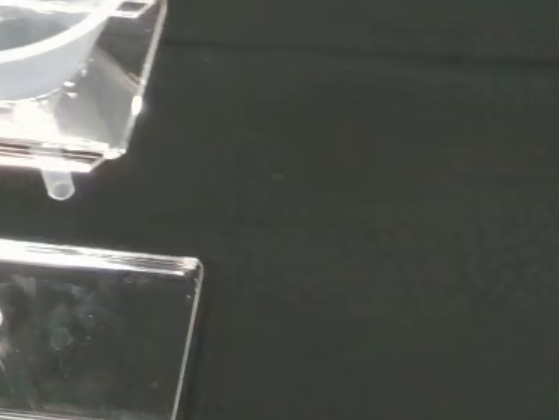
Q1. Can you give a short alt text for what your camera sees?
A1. Two transparent objects sit at the left of a dark surface, the upper one holding a whitish round piece.

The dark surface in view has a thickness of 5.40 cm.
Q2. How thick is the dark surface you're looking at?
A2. The dark surface is 5.40 cm thick.

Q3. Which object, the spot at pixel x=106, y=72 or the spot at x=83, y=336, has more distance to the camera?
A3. spot at x=83, y=336

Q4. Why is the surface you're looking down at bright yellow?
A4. It isn't yellow; it's dark grey or black.

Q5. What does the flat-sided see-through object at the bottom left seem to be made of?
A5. Clear plastic or acrylic

